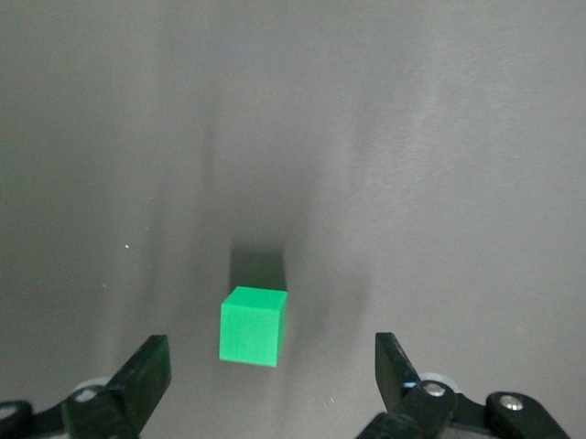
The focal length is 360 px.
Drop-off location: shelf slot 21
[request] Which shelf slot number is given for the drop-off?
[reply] The drop-off is shelf slot 21.
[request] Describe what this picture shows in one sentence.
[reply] A bright green cube sits on a plain grey surface, with two black gripper fingers reaching in from the bottom corners.
[request] Looking at this photo, what's the depth of pixel (286, 49)?
[reply] 21.8 centimeters
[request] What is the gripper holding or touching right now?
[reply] The gripper isn't holding or touching anything.
[request] Give me the depth of the green cube @ (253, 326).
[reply] 19.6 centimeters
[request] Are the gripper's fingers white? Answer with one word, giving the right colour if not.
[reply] Black.
